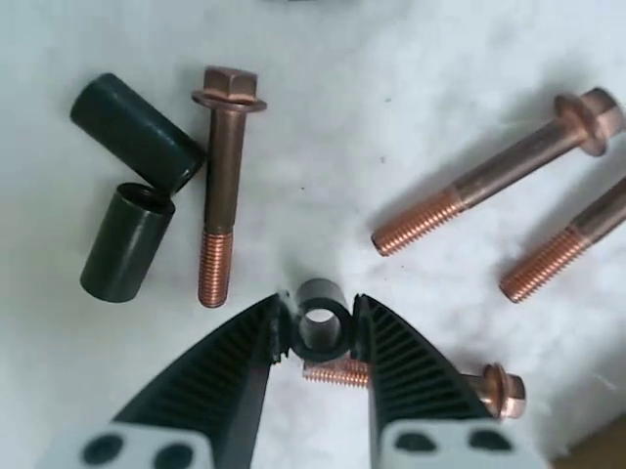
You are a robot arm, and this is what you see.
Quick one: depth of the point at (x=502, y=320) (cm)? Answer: Around 16.0 cm.
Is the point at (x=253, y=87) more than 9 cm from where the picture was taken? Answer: Yes
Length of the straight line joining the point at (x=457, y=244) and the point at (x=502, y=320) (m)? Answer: About 0.035 m, straight-line.
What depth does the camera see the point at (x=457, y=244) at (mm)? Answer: It's 150 mm away.
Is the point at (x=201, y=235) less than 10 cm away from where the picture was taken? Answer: No
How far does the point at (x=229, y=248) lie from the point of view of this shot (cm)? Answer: The depth is 14.7 cm.
